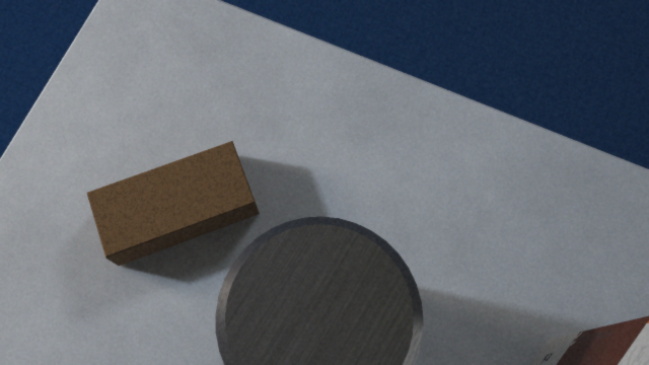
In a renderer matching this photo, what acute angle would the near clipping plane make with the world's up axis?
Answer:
73°
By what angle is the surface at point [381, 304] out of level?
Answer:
0°
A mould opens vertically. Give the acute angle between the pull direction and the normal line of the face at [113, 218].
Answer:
0°
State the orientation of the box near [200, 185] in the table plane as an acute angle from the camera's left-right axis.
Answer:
21°
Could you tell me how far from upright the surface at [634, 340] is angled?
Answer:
0°
